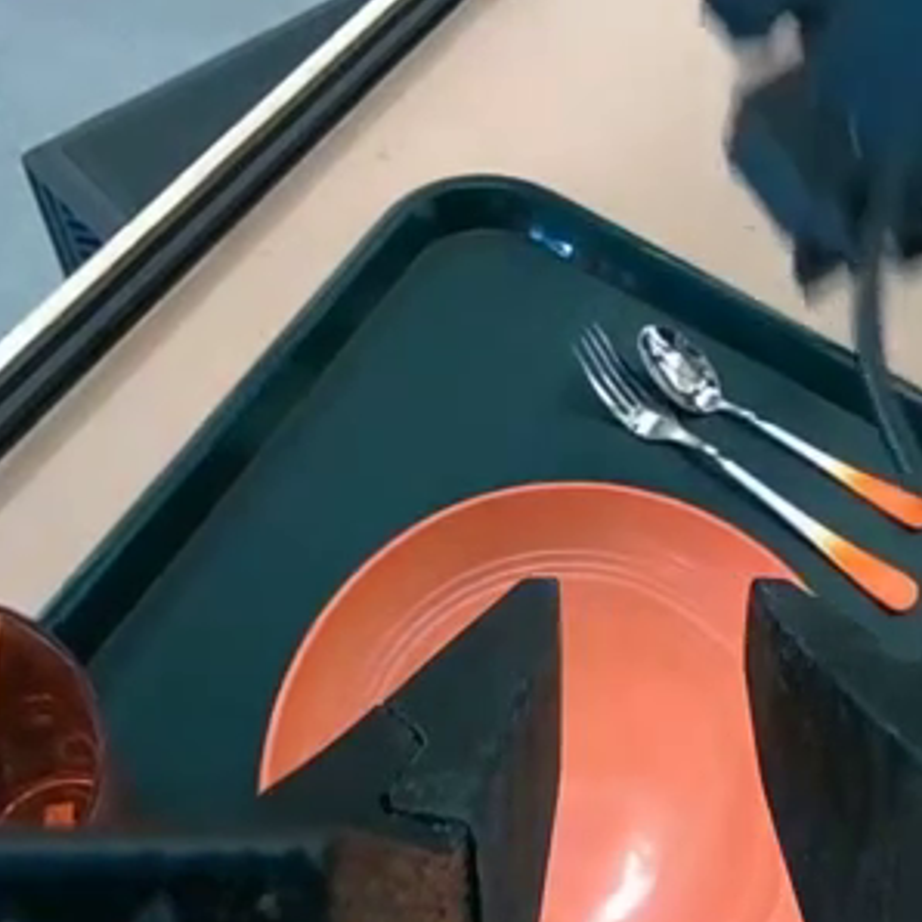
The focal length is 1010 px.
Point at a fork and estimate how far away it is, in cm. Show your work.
Pixel: (641, 419)
Endpoints: (573, 346), (904, 611)
Size in pixels = sqrt((904 - 573)^2 + (611 - 346)^2) = 424 px
Physical size ≈ 21.0 cm
Depth = focal length * physical size / size in pixels = 1010 * 21.0 / 424 = 50.0 cm
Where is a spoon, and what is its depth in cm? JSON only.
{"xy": [685, 375], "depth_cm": 51.7}
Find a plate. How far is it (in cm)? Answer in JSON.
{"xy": [669, 904], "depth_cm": 40.3}
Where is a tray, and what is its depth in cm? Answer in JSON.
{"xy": [409, 406], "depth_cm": 50.3}
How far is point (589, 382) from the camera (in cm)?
52.1
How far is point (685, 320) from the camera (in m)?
0.542
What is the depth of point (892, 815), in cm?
6.9
